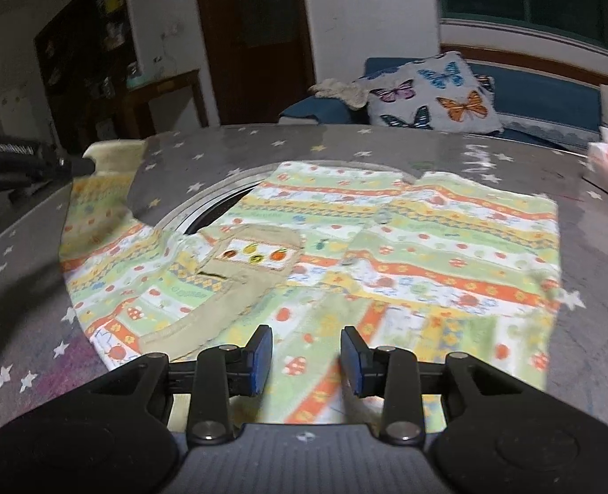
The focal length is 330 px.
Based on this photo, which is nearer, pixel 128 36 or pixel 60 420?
pixel 60 420

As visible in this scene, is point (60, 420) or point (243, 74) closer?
point (60, 420)

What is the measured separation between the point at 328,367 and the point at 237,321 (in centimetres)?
6.6

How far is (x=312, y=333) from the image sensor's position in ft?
0.595

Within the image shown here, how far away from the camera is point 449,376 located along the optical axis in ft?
0.253

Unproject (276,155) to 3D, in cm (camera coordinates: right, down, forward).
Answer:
(-4.1, -13.7, 48.1)

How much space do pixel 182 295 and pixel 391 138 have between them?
0.400 m

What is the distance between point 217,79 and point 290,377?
8.309 feet

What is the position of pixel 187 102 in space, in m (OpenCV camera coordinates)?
(-0.965, -1.200, 2.421)

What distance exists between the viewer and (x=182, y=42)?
2102 millimetres

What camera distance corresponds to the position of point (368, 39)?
5.428 ft

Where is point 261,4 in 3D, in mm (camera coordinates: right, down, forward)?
(-307, -1756, 1898)

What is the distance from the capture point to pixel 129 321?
8.52 inches

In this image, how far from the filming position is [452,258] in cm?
23.7

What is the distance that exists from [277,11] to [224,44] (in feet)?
1.587

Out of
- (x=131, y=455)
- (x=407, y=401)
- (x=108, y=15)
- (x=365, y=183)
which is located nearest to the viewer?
(x=131, y=455)

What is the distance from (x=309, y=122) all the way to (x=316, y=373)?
4.014 ft

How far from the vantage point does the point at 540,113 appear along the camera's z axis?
4.249ft

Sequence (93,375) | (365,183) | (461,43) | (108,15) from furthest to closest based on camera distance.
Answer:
1. (108,15)
2. (461,43)
3. (365,183)
4. (93,375)

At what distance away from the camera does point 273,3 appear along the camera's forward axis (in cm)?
186.2

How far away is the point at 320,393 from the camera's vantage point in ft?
0.502

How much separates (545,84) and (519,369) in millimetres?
1805
